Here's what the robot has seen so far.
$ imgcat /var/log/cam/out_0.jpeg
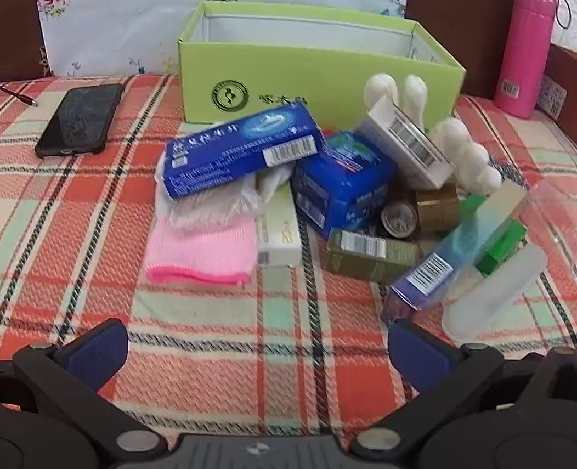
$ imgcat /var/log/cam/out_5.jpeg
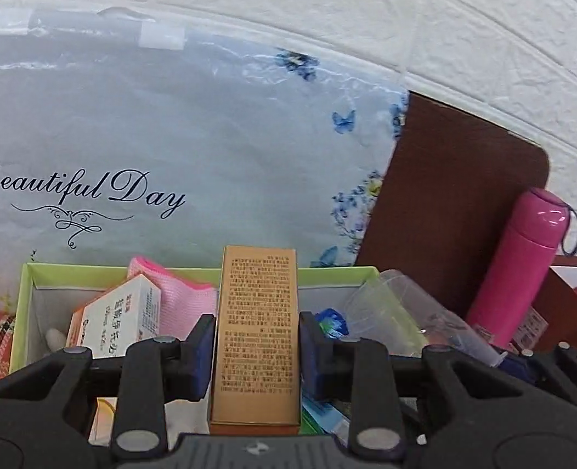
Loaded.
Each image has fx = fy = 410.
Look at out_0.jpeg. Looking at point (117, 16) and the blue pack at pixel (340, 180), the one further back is point (117, 16).
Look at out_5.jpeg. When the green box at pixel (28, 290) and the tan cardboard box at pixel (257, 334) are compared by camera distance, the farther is the green box.
